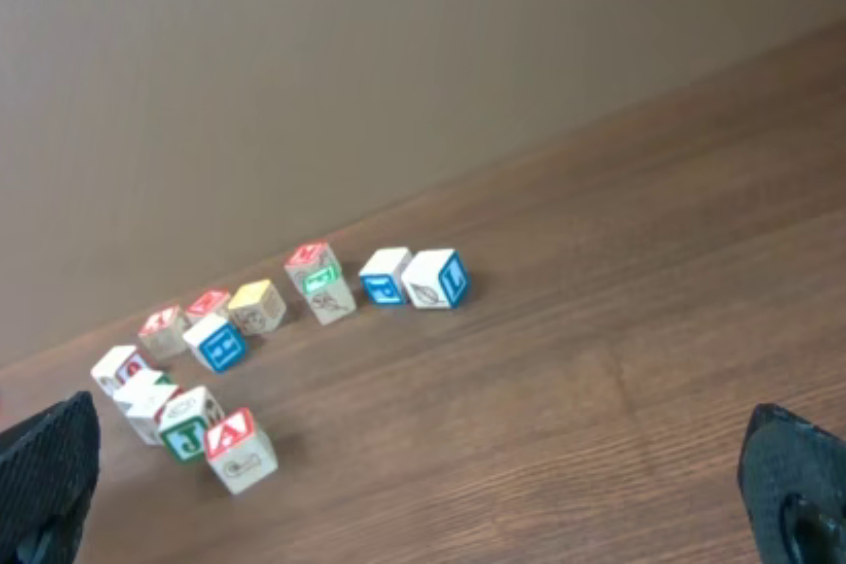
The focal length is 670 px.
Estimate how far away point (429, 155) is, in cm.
62.6
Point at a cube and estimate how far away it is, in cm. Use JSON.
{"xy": [241, 451], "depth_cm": 37.3}
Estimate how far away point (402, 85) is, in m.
0.595
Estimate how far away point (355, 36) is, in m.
0.575
